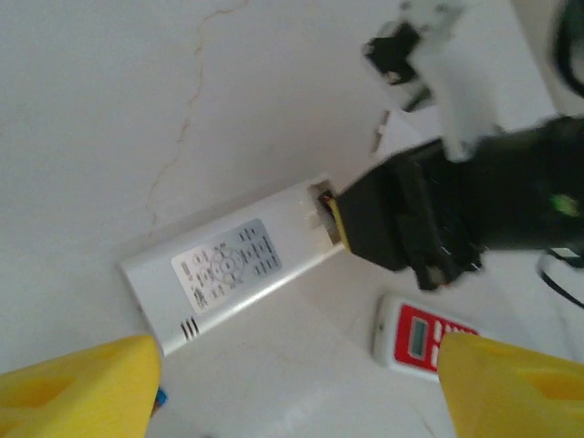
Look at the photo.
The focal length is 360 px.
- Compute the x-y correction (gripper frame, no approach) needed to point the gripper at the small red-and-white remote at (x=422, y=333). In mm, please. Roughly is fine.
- right: 97 millimeters; down: 128 millimeters
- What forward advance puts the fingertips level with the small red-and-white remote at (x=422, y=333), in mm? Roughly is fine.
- 142 millimeters
